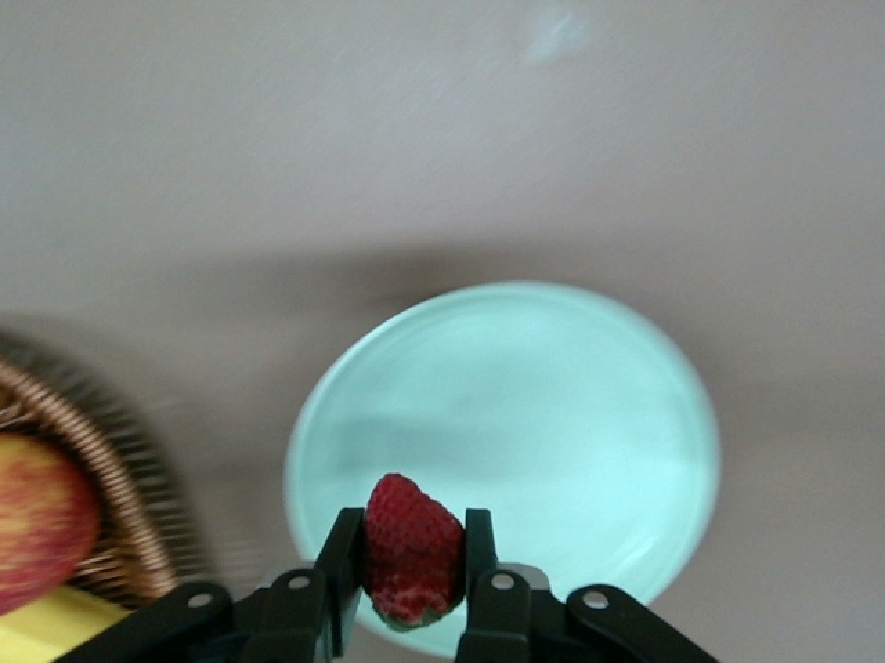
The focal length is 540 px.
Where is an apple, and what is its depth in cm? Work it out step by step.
Pixel: (40, 518)
Edge pixels: (50, 446), (50, 590)
Span in the image = 590 - 446 = 144 px
Actual span ≈ 6.0 cm
Depth = focal length × actual span / span in the image = 540 × 6.0 / 144 = 22.5 cm
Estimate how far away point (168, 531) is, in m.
0.279
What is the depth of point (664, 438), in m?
0.255
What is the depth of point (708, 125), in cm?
23.2
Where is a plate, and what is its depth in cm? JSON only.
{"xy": [553, 416], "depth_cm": 26.3}
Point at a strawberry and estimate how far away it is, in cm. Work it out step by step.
Pixel: (411, 549)
Edge pixels: (414, 482), (414, 627)
Span in the image = 627 - 482 = 145 px
Actual span ≈ 3.8 cm
Depth = focal length × actual span / span in the image = 540 × 3.8 / 145 = 14.2 cm
